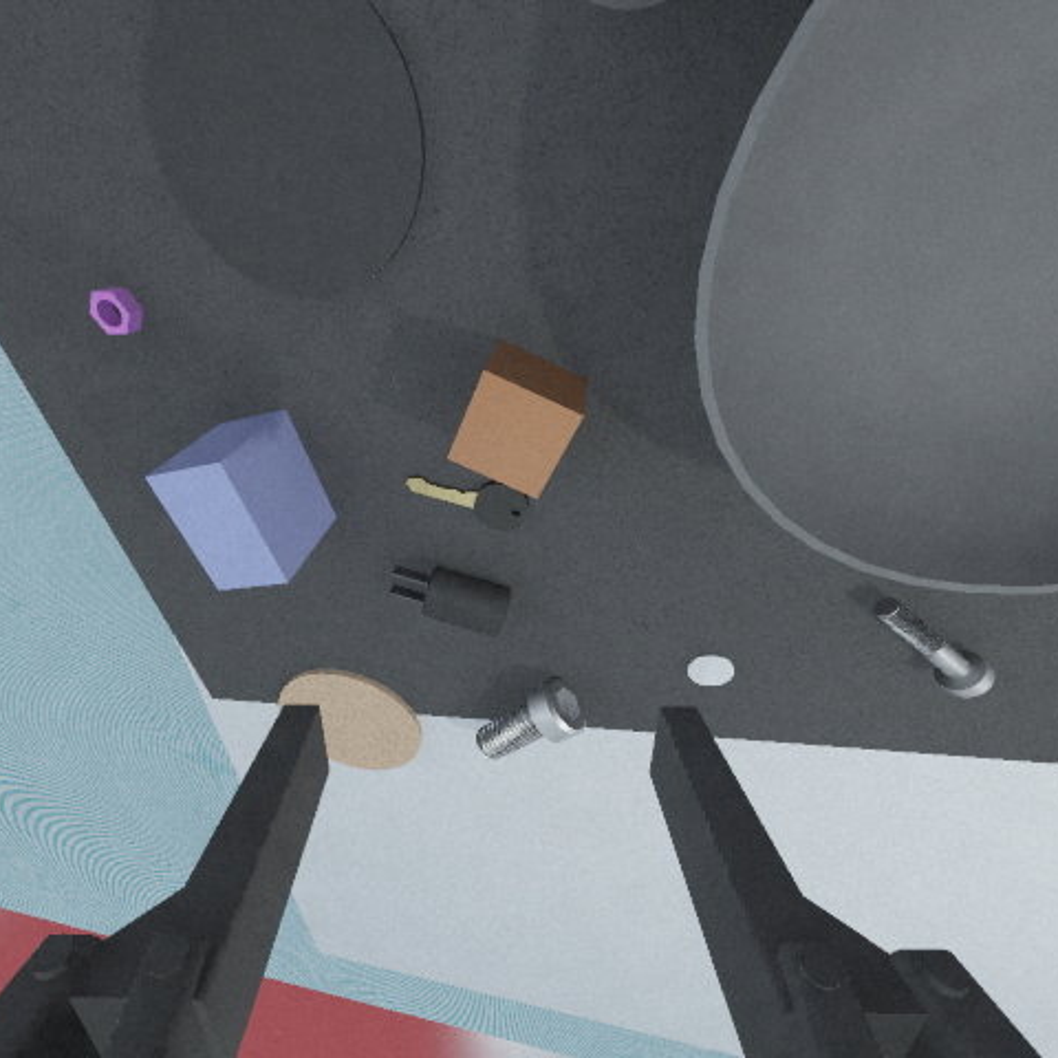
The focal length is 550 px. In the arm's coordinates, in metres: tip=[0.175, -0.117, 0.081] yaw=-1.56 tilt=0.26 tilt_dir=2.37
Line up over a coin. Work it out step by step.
Coin: pixel (710, 668)
Going straight down, the gripper lands at: (546, 455)
Error right in the image ≈ 0.088 m
Error up in the image ≈ -0.108 m
Image right, in the arm's axes = (cos(yaw), sin(yaw)) = (cos(-1.56), sin(-1.56)) = (0.011, -1.000)
Image up, in the arm's axes = (-sin(yaw), cos(yaw)) = (1.000, 0.011)
Move = error right × image right + error up × image up = 0.088 × (0.011, -1.000) + (-0.108) × (1.000, 0.011) = (-0.107, -0.089) m
Goal = tip + move = (0.175, -0.117) + (-0.107, -0.089) = (0.068, -0.206) m
Length of the move = √((-0.107)² + (-0.089)²) = 0.139 m
Already lined up (within 0.02 m)? 0.139 ≥ 0.02, so no
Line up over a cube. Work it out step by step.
Cube: pixel (519, 419)
Going straight down, the gripper lands at: (546, 455)
Error right in the image ≈ -0.008 m
Error up in the image ≈ 0.030 m
Image right, in the arm's axes = (cos(yaw), sin(yaw)) = (cos(-1.56), sin(-1.56)) = (0.011, -1.000)
Image up, in the arm's axes = (-sin(yaw), cos(yaw)) = (1.000, 0.011)
Move = error right × image right + error up × image up = -0.008 × (0.011, -1.000) + 0.030 × (1.000, 0.011) = (0.030, 0.008) m
Goal = tip + move = (0.175, -0.117) + (0.030, 0.008) = (0.205, -0.109) m
Length of the move = √(0.030² + 0.008²) = 0.031 m
Already lined up (within 0.02 m)? 0.031 ≥ 0.02, so no
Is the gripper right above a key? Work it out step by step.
Key: pixel (483, 501)
Going straight down, the gripper lands at: (546, 455)
Error right in the image ≈ -0.025 m
Error up in the image ≈ -0.023 m
Image right, in the arm's axes = (cos(yaw), sin(yaw)) = (cos(-1.56), sin(-1.56)) = (0.011, -1.000)
Image up, in the arm's axes = (-sin(yaw), cos(yaw)) = (1.000, 0.011)
Move = error right × image right + error up × image up = -0.025 × (0.011, -1.000) + (-0.023) × (1.000, 0.011) = (-0.023, 0.025) m
Goal = tip + move = (0.175, -0.117) + (-0.023, 0.025) = (0.152, -0.092) m
Length of the move = √((-0.023)² + 0.025²) = 0.034 m
Lined up (within 0.02 m)? 0.034 ≥ 0.02, so no
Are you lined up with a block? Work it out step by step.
Block: pixel (245, 501)
Going straight down, the gripper lands at: (546, 455)
Error right in the image ≈ -0.109 m
Error up in the image ≈ -0.004 m
Image right, in the arm's axes = (cos(yaw), sin(yaw)) = (cos(-1.56), sin(-1.56)) = (0.011, -1.000)
Image up, in the arm's axes = (-sin(yaw), cos(yaw)) = (1.000, 0.011)
Move = error right × image right + error up × image up = -0.109 × (0.011, -1.000) + (-0.004) × (1.000, 0.011) = (-0.005, 0.109) m
Goal = tip + move = (0.175, -0.117) + (-0.005, 0.109) = (0.170, -0.008) m
Length of the move = √((-0.005)² + 0.109²) = 0.109 m
Lined up (within 0.02 m)? 0.109 ≥ 0.02, so no
